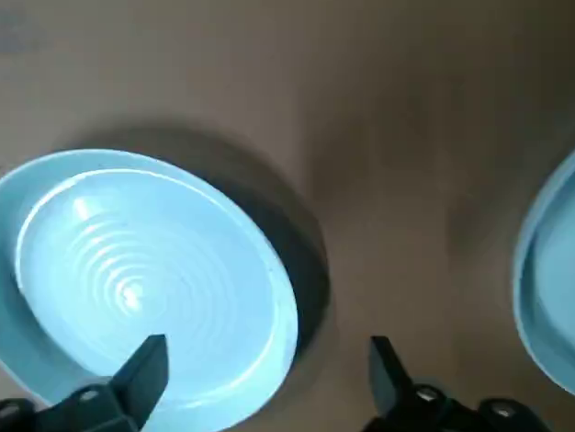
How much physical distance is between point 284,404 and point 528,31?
0.801 feet

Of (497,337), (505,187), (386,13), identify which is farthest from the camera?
(497,337)

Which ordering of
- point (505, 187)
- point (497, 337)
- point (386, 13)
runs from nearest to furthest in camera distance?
point (386, 13) < point (505, 187) < point (497, 337)

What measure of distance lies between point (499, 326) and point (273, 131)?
0.17m

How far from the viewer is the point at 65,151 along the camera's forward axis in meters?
0.18

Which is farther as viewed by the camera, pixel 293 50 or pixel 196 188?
pixel 196 188

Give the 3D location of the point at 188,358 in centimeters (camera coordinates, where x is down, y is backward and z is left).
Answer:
(8.9, -22.3, 6.2)

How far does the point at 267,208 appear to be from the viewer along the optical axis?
18.7 cm

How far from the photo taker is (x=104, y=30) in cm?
16.1

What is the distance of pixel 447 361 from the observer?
0.21 m

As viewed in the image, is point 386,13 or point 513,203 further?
point 513,203

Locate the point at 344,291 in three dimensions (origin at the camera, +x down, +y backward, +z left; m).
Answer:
(0.043, -0.201, -0.032)

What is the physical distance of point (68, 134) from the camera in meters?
0.18

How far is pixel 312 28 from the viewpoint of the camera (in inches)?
6.12

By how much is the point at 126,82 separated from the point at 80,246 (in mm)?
97

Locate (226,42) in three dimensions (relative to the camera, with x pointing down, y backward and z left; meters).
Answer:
(-0.078, -0.160, 0.028)

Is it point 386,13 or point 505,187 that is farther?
point 505,187

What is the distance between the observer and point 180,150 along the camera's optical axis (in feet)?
0.59

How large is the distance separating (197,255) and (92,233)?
60 millimetres

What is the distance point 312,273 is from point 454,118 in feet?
0.35

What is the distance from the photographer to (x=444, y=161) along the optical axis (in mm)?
172

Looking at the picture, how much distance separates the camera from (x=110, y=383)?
0.350 feet

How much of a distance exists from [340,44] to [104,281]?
18.2 cm
